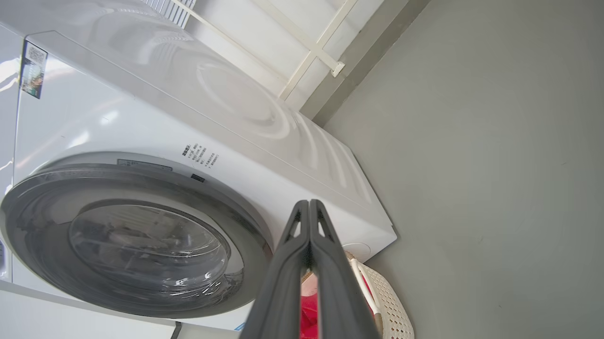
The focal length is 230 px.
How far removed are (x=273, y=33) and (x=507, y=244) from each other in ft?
3.697

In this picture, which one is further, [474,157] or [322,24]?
[322,24]

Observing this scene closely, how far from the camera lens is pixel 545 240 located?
12.85 inches

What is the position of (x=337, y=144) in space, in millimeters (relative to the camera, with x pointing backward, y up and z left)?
(-757, 86, -119)

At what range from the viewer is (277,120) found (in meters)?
0.561

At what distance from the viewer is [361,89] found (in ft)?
3.460

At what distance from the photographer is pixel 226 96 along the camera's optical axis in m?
0.471

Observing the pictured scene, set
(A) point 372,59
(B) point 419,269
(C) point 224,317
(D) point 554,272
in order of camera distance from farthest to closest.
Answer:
(A) point 372,59 → (C) point 224,317 → (B) point 419,269 → (D) point 554,272

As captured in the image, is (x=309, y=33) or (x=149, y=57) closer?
(x=149, y=57)

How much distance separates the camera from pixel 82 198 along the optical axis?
0.340 meters

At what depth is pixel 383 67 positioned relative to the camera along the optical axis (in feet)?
3.229

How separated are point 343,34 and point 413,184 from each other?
925 mm

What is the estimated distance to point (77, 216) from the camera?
14.78 inches

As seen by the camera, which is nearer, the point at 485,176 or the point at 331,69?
the point at 485,176

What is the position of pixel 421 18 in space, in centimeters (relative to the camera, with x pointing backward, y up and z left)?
(-90.7, 61.5, -48.6)

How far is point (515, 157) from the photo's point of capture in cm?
41.0

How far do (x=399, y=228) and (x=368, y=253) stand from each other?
98 mm

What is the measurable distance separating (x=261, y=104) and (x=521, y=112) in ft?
1.793

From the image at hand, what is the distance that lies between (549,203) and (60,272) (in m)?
0.867

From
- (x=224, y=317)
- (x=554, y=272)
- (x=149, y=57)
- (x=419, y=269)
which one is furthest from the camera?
(x=224, y=317)

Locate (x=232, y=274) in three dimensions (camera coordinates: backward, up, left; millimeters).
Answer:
(-485, -218, 142)

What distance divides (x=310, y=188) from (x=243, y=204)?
0.120m

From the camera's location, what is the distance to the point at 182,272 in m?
0.530
